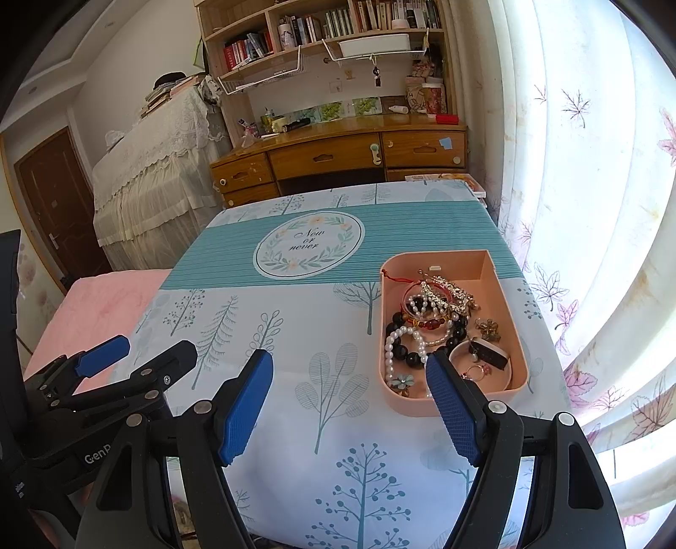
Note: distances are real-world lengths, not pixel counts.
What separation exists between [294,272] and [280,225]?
0.178m

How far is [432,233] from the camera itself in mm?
402

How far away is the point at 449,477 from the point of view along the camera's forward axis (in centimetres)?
16.3

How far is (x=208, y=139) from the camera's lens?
1.079 m

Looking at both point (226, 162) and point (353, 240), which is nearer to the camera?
point (353, 240)

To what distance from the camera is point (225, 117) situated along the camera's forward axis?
3.541 feet

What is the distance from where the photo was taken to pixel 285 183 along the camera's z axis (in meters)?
1.093

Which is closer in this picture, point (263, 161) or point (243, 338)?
point (243, 338)

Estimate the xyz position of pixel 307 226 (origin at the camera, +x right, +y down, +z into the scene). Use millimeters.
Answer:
(-81, -125, 491)

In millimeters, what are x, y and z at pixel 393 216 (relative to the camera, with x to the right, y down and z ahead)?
(82, -139, 462)

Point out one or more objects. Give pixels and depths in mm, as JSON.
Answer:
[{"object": "pink tray", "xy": [489, 272], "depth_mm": 270}]

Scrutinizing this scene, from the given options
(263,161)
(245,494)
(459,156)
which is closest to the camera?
(245,494)

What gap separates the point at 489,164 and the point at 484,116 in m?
0.183

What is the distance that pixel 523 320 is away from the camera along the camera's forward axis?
25.4 centimetres

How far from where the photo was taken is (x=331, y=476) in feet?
0.599

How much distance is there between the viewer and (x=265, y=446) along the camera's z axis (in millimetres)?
210

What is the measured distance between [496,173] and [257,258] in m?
0.785

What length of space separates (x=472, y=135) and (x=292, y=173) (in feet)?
2.574
